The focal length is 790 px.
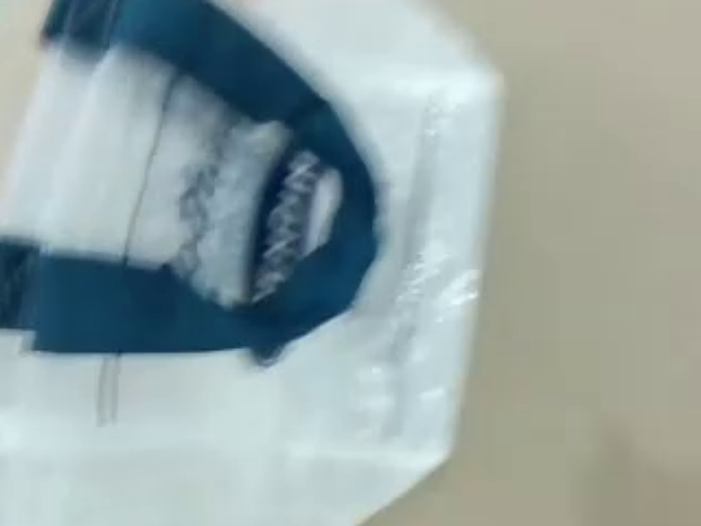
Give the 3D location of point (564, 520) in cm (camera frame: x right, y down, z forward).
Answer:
(12.0, 14.4, 41.8)

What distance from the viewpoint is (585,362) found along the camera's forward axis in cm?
42.8

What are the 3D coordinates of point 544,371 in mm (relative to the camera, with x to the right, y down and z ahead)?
(110, 61, 438)

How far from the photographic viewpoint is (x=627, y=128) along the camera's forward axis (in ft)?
1.44

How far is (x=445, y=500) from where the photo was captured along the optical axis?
449 millimetres

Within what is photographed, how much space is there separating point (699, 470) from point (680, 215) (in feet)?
0.47

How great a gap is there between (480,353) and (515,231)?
0.07m

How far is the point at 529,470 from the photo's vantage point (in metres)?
0.43

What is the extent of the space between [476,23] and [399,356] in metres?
0.22

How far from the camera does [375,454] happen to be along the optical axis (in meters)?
0.45

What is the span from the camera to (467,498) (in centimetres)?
44.4

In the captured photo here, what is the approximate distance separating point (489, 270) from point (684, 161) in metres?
0.13

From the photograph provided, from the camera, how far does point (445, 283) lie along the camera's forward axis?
0.46 metres

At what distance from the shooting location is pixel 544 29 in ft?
1.54

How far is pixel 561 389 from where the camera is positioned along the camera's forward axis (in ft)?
1.42

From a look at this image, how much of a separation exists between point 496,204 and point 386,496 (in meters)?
0.19

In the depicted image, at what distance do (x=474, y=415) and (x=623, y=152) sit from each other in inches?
6.95

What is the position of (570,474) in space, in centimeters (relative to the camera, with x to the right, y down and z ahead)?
(12.4, 11.7, 42.1)
